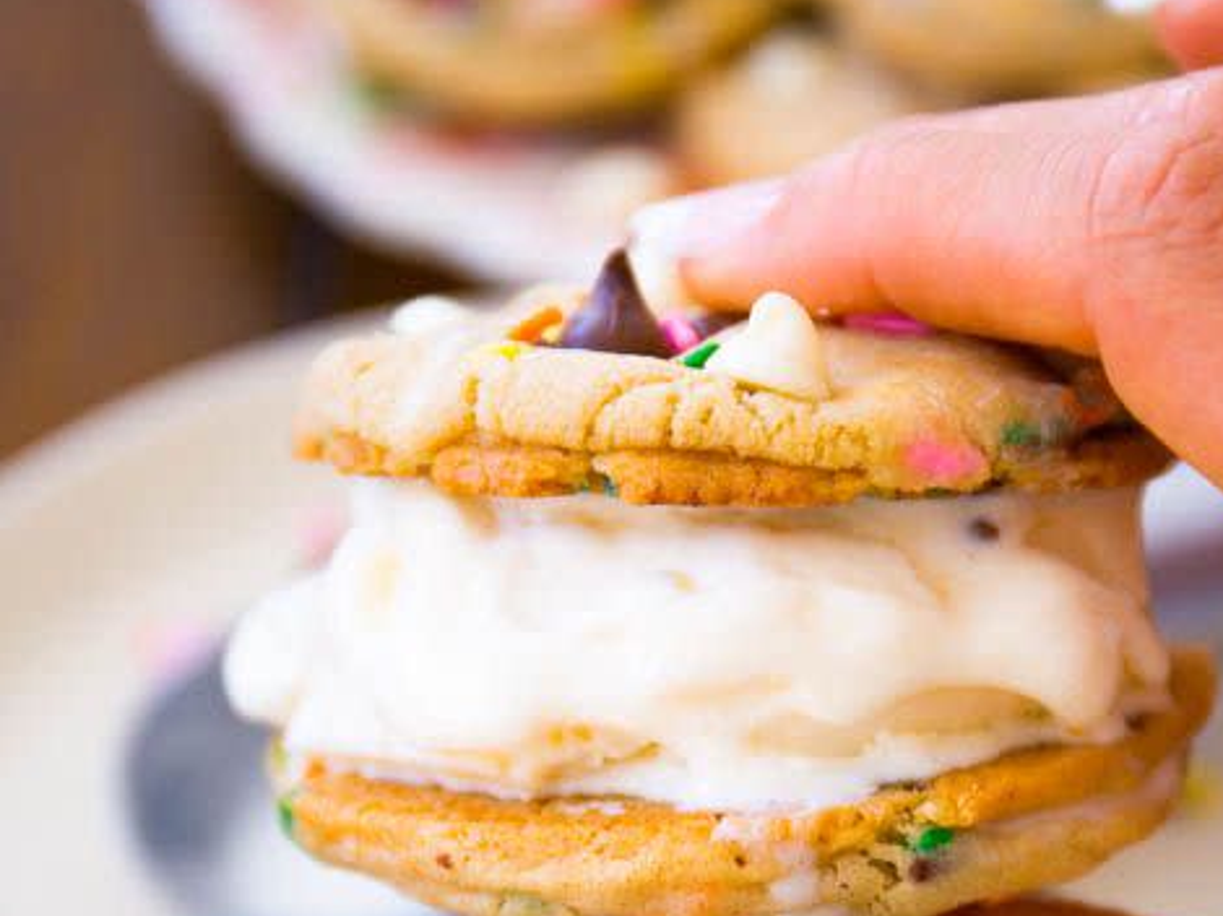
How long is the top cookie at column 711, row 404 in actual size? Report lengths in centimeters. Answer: 6.3 cm
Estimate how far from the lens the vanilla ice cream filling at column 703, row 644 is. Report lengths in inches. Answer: 12.2 in
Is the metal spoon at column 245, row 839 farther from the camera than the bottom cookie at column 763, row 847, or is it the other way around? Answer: The metal spoon
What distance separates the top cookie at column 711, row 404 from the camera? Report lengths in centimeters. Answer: 29.7 cm
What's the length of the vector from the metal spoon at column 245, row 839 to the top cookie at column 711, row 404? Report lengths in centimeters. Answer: 13.6 cm
